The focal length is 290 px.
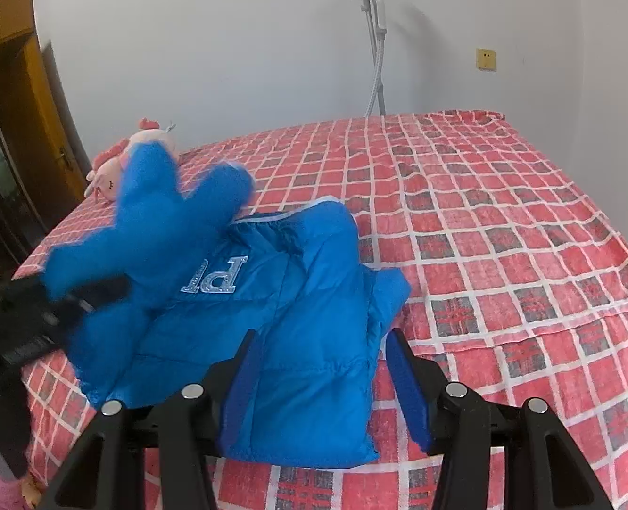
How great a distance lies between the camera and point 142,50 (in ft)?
3.177

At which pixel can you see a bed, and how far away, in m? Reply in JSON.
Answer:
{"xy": [536, 269], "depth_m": 0.252}

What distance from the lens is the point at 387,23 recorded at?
2.689ft

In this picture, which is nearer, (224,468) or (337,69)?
(224,468)

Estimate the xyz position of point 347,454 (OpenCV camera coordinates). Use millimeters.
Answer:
(18, 116, 139)

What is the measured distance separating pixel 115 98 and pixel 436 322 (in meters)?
1.784

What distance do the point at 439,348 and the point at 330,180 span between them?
0.341 meters

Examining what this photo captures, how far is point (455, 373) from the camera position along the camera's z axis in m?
0.200

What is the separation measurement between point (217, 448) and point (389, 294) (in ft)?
0.656

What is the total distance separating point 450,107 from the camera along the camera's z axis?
998mm

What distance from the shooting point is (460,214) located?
13.69 inches

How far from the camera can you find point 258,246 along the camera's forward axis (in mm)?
276

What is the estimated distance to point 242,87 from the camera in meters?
1.095

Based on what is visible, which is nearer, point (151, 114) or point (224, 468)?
point (224, 468)

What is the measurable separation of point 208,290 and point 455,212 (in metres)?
0.317

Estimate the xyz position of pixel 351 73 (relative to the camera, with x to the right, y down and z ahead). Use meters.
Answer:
(0.144, -0.731, 0.993)

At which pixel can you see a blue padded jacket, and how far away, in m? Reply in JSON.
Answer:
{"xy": [286, 316], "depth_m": 0.212}

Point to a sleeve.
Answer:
(159, 222)

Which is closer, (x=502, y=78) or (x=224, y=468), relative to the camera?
(x=224, y=468)

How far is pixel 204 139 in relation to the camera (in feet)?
4.200
